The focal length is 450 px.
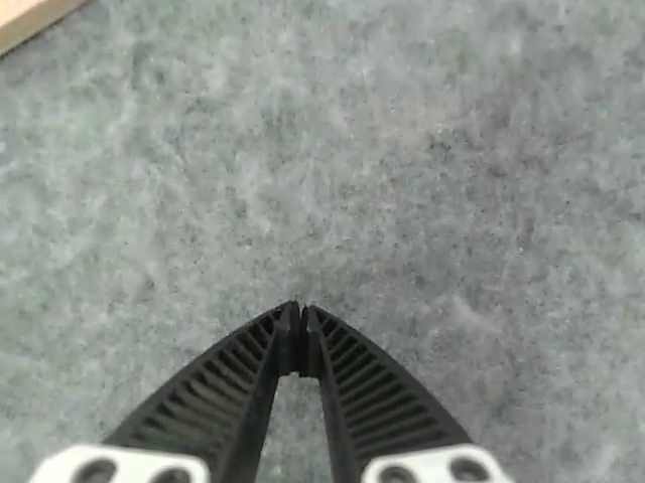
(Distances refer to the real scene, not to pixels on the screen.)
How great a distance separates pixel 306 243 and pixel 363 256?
0.018 metres

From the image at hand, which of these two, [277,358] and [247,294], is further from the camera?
[247,294]

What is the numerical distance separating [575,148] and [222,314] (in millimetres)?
124

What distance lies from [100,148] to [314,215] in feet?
0.216

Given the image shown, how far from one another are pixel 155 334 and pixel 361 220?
0.069 metres

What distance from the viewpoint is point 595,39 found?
15.2cm

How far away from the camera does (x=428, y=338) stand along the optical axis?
13.9 cm

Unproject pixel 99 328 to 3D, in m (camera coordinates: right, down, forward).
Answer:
(-0.067, 0.025, 0.130)

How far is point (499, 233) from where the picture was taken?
14.4cm

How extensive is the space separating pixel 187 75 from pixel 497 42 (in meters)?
0.099

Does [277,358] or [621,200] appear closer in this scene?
[277,358]

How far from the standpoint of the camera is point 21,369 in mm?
128

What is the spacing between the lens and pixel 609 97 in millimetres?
151

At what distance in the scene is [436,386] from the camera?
13.8 centimetres

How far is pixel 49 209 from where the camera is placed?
0.430ft

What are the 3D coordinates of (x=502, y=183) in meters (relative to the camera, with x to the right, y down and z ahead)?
(0.054, -0.019, 0.145)

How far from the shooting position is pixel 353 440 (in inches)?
3.21

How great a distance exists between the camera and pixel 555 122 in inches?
5.85

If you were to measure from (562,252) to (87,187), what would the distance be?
0.146 meters

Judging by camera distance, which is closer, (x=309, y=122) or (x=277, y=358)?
(x=277, y=358)

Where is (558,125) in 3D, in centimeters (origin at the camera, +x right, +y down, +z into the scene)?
(7.3, -3.8, 14.9)
